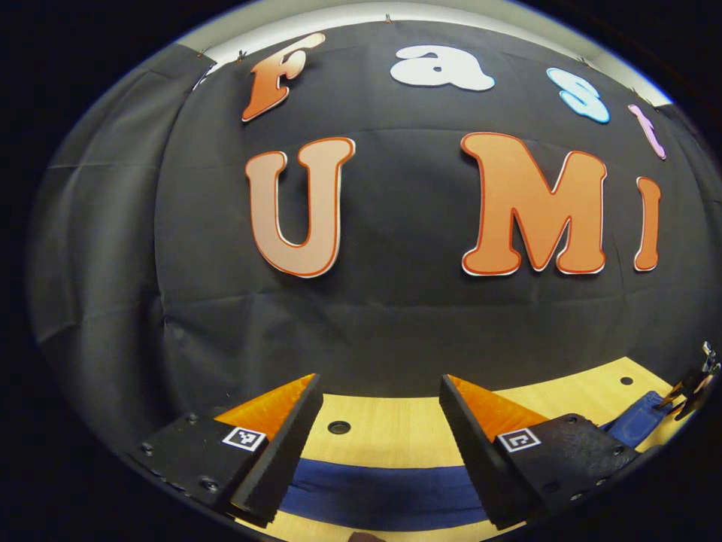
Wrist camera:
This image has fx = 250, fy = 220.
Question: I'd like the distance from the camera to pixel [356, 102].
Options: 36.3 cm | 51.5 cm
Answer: 36.3 cm

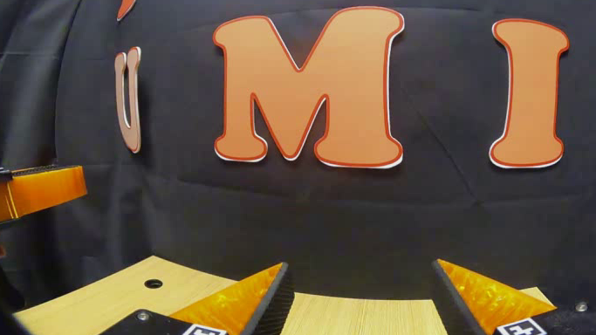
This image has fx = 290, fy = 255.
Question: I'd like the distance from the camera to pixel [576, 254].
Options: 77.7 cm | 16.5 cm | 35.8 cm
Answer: 35.8 cm

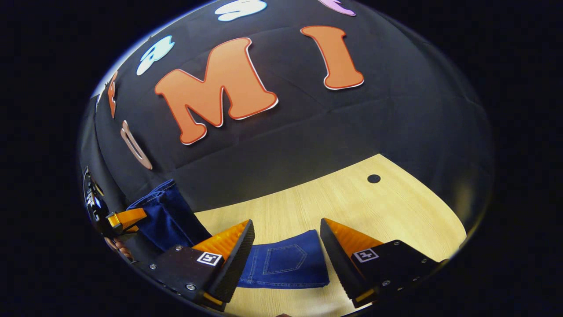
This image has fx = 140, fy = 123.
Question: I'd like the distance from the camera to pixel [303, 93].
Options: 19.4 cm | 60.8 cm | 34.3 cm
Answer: 34.3 cm

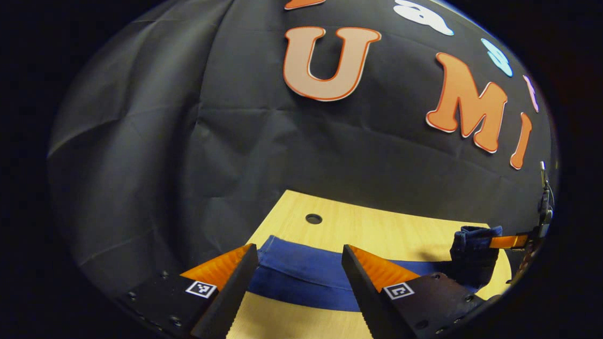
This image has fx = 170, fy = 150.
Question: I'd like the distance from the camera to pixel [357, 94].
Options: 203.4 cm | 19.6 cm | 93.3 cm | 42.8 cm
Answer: 42.8 cm

